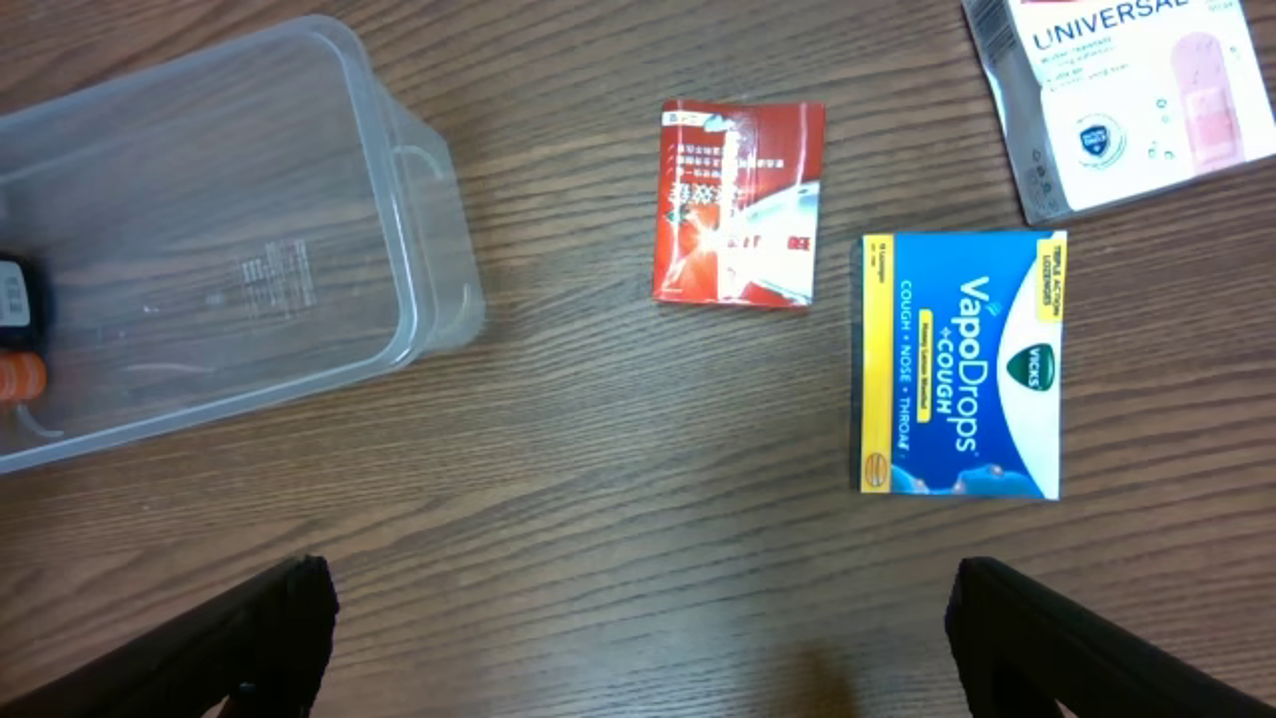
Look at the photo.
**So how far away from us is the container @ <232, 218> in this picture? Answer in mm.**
351

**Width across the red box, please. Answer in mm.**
67

